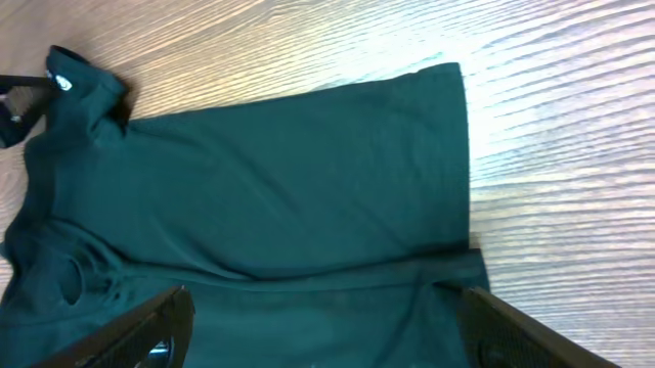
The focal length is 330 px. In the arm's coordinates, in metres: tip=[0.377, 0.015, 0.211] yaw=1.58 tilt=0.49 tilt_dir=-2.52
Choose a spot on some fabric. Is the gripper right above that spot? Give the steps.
Fabric: pixel (280, 203)
Where the gripper would land: (395, 213)
Gap right in the picture ≈ -0.115 m
Gap up in the picture ≈ 0.006 m
Picture right, in the arm's axes = (cos(yaw), sin(yaw)) = (cos(1.58), sin(1.58)) = (-0.009, 1.000)
Picture up, in the arm's axes = (-sin(yaw), cos(yaw)) = (-1.000, -0.009)
Move = gap right × picture right + gap up × picture up = -0.115 × (-0.009, 1.000) + 0.006 × (-1.000, -0.009) = (-0.005, -0.115) m
New position = tip + move = (0.377, 0.015) + (-0.005, -0.115) = (0.372, -0.100) m
Length of the move = √((-0.005)² + (-0.115)²) = 0.115 m
Lined up (within 0.02 m)? 0.115 ≥ 0.02, so no
